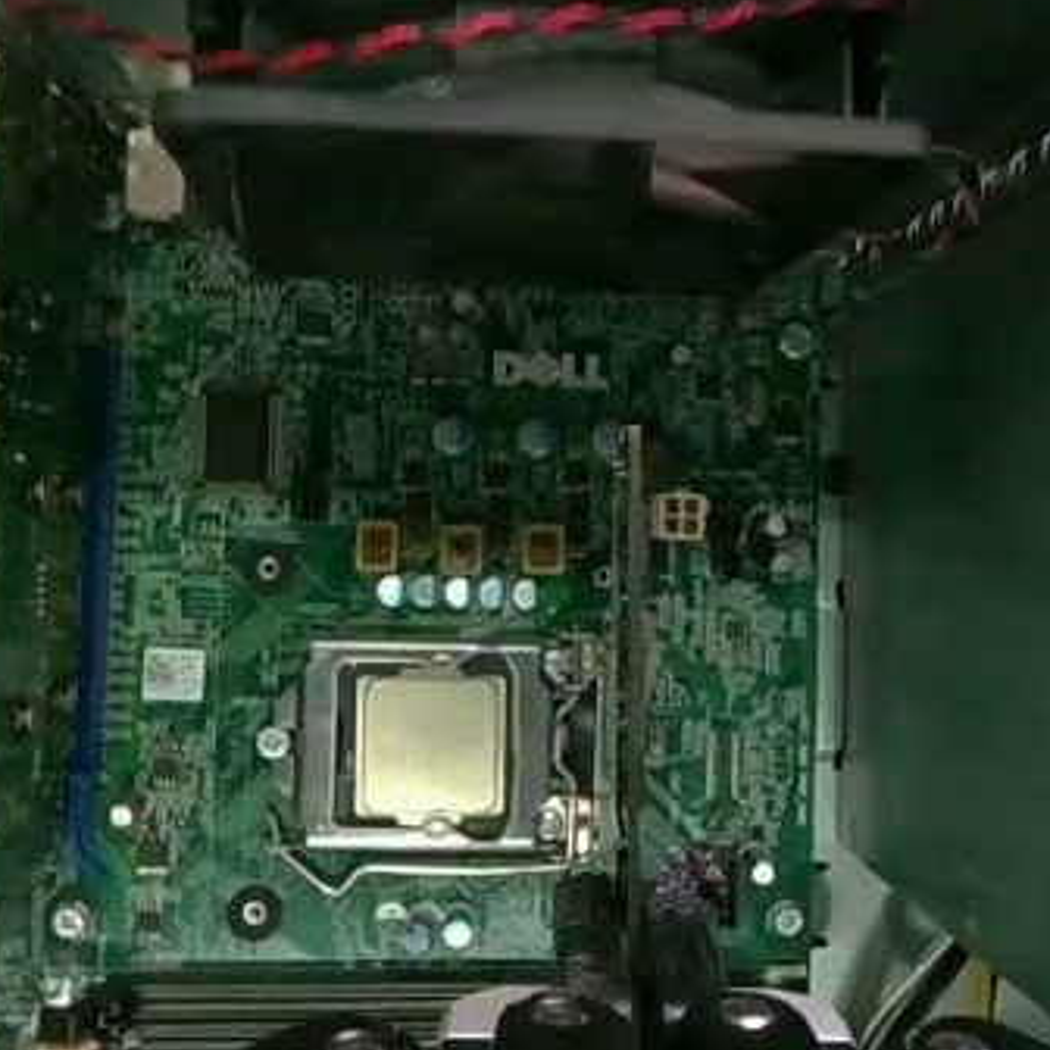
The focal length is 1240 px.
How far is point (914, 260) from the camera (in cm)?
25.7
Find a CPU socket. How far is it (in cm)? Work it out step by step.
Location: (420, 751)
Edges: (273, 746), (557, 746)
Size in the image = 557 - 273 = 284 px
Real size: about 6.2 cm
Depth = focal length * real size / size in the image = 1240 * 6.2 / 284 = 27.1 cm
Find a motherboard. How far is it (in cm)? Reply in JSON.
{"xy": [176, 673], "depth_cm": 27.2}
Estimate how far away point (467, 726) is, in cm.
27.2
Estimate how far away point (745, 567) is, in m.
0.29
